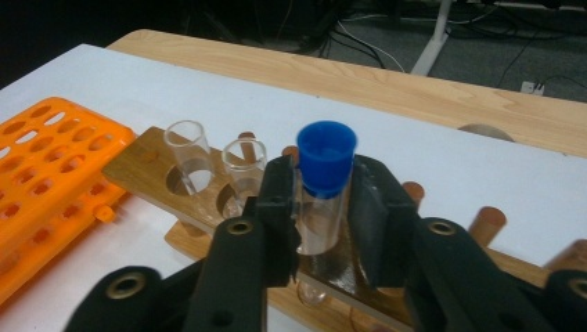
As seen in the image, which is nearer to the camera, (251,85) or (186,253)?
(186,253)

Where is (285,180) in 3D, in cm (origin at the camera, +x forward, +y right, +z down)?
(8.2, -0.2, 0.4)

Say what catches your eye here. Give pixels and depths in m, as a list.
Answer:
- wooden rack (148, 177): 0.136 m
- blue-capped tube (321, 190): 0.073 m

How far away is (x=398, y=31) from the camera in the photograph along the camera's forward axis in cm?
163.3

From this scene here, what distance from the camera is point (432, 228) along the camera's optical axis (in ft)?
0.227

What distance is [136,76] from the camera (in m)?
0.370

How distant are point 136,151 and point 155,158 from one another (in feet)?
0.045

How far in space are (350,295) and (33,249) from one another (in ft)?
0.713

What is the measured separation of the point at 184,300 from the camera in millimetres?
62

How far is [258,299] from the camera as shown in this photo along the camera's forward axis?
5.0 centimetres

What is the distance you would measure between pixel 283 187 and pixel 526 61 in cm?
167.6

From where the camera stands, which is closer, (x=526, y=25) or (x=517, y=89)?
(x=517, y=89)

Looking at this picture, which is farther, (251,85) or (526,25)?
(526,25)

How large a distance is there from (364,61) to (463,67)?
438mm

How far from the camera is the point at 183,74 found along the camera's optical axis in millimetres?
361

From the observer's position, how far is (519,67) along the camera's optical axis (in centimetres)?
129.7

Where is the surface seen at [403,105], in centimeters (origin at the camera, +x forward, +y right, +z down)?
(30.5, 11.2, -6.1)

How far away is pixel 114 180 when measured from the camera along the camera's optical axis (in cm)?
14.1
